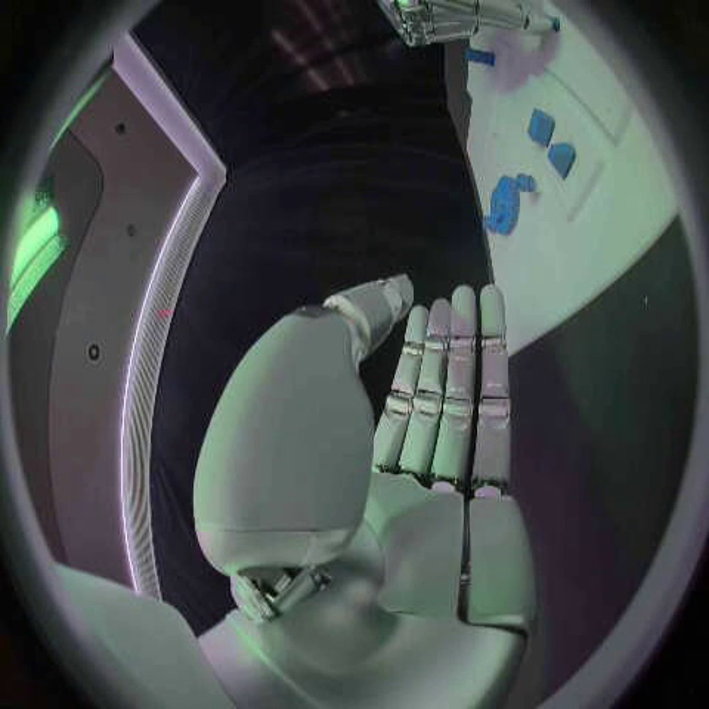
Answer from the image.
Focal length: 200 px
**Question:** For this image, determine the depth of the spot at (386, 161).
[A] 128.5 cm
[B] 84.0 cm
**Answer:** [B] 84.0 cm

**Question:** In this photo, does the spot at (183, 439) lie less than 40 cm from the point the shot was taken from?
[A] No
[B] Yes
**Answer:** [A] No

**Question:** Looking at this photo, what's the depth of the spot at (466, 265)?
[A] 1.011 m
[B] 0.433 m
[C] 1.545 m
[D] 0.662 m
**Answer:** [D] 0.662 m

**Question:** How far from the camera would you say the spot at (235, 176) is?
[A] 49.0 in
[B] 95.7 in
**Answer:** [A] 49.0 in

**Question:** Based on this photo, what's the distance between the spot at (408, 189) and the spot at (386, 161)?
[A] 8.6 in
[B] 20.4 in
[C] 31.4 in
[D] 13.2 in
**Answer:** [A] 8.6 in

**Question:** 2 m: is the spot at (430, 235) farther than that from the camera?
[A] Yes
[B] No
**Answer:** [B] No

